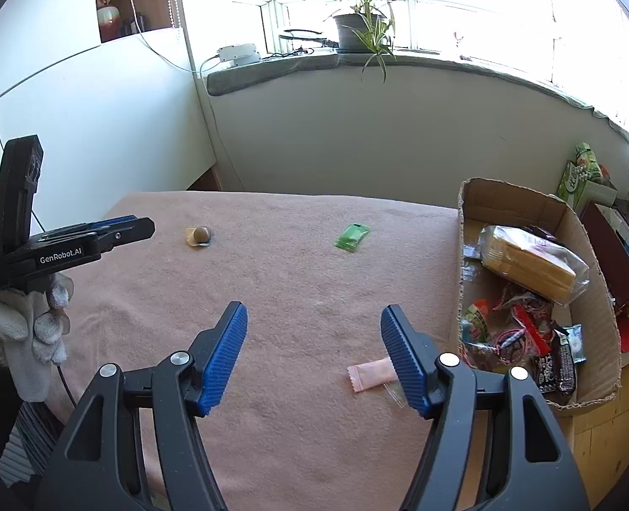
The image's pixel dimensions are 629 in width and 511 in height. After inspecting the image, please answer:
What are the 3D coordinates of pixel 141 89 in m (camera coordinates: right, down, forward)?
(-0.457, -0.431, 0.464)

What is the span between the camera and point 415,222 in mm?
312

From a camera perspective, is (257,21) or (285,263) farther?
(257,21)

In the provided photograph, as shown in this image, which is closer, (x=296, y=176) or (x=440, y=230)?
(x=440, y=230)

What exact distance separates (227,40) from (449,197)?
38.27 inches

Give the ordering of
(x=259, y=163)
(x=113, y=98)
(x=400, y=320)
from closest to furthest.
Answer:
1. (x=400, y=320)
2. (x=113, y=98)
3. (x=259, y=163)

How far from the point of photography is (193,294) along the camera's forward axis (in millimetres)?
272

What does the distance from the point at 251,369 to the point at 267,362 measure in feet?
0.05

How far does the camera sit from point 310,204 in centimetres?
36.4

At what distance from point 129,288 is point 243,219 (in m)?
0.19

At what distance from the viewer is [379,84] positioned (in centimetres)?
53.2

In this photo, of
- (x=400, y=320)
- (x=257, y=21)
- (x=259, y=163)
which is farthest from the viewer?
(x=257, y=21)

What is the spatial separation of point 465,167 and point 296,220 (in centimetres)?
56.5

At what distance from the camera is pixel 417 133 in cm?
59.6

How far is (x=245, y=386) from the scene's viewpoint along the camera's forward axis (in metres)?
0.19

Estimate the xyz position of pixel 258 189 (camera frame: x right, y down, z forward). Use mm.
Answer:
(-196, -229, 871)

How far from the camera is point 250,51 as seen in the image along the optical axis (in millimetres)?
615

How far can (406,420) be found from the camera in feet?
0.52

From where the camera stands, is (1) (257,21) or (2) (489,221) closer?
(2) (489,221)

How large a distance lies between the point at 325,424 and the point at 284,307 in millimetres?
120

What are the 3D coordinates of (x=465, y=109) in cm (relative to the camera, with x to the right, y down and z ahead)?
(39.1, -36.8, 50.5)

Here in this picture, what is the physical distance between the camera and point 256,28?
3.042 feet

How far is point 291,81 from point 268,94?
0.08 m
